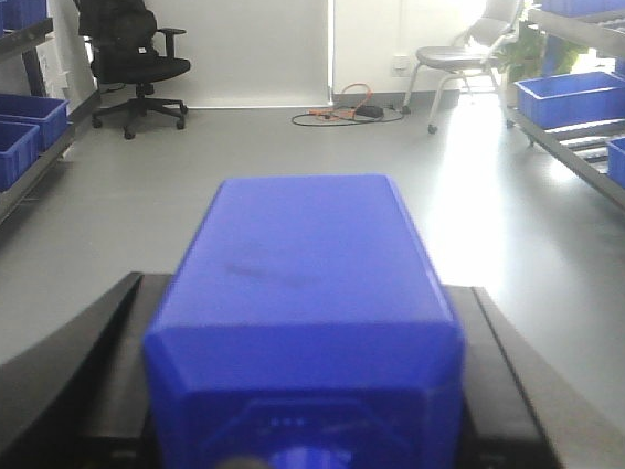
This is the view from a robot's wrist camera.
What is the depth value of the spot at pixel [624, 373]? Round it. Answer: Roughly 1.5 m.
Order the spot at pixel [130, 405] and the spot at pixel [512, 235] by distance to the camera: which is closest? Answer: The spot at pixel [130, 405].
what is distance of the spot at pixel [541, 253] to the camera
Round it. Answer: Roughly 2.1 m.
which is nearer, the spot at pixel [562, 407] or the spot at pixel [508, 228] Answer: The spot at pixel [562, 407].
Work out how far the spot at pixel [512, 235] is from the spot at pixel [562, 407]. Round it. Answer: Roughly 2.2 m.
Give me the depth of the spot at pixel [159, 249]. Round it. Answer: Roughly 2.0 m.
